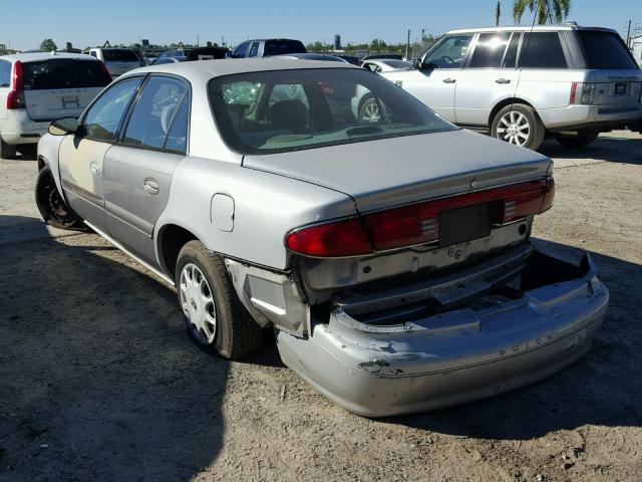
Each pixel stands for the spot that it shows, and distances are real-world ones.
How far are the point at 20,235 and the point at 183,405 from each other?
3585 mm

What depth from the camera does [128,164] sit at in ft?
13.4

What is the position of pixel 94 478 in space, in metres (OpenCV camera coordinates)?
(-0.90, 0.95, 2.68)

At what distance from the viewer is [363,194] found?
108 inches

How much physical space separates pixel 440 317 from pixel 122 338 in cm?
199

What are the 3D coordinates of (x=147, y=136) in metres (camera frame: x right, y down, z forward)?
(-1.04, -0.63, 4.05)

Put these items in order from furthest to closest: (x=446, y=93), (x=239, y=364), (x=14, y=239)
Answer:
(x=446, y=93) > (x=14, y=239) > (x=239, y=364)

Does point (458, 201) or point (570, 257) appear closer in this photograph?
point (458, 201)

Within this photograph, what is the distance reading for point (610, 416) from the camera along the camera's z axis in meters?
3.10

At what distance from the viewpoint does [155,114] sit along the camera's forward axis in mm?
4070

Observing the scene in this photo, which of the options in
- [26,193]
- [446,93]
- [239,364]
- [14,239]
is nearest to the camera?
[239,364]

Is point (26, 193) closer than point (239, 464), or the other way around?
point (239, 464)

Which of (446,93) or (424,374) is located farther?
(446,93)

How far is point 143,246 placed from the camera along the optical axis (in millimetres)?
4152

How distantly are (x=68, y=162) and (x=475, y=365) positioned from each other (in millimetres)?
3669

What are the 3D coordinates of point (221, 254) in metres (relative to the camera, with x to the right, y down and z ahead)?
(-0.48, 0.07, 3.24)

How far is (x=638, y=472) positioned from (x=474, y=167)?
144cm

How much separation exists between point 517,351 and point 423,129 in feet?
4.80

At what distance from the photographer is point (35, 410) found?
316 cm

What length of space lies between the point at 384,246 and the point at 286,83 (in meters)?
1.52

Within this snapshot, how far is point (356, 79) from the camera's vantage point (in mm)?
4184

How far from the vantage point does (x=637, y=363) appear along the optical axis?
3570mm

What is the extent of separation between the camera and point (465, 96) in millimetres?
10305
